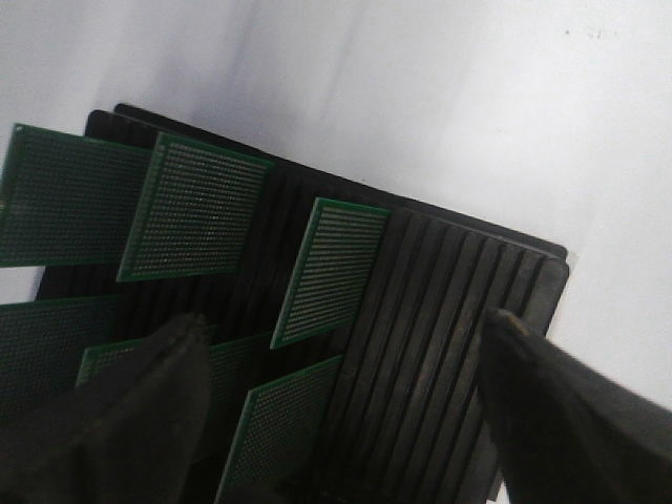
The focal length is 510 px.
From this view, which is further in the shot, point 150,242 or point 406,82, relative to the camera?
point 406,82

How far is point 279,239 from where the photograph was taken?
265mm

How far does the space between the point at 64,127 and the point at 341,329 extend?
0.21 metres

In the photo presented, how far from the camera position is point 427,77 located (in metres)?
0.29

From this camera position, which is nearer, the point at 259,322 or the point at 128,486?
the point at 128,486

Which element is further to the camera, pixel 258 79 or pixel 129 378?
pixel 258 79

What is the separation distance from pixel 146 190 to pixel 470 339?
0.16m

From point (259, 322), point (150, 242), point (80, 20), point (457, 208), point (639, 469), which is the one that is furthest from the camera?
point (80, 20)

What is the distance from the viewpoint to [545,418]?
0.09 metres

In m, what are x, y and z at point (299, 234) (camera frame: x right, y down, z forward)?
(-0.019, 0.003, 0.264)

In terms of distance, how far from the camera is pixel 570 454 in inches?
3.07

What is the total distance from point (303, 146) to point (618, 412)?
24.3 centimetres

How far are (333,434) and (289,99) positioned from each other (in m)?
0.18

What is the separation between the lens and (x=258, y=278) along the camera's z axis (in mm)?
266

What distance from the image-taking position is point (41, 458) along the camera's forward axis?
63 mm

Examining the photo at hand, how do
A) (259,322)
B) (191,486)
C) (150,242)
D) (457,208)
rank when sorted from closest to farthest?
(150,242) < (191,486) < (259,322) < (457,208)

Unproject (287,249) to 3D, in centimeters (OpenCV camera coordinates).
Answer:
(-2.6, 1.1, 26.5)

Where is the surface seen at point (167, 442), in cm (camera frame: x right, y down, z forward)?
(-3.0, 3.8, 9.2)

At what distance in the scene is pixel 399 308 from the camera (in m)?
0.26

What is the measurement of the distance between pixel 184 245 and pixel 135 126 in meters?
0.09

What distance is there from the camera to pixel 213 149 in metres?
0.22

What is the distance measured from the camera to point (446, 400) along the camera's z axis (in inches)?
10.12

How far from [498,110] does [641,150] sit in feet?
0.25
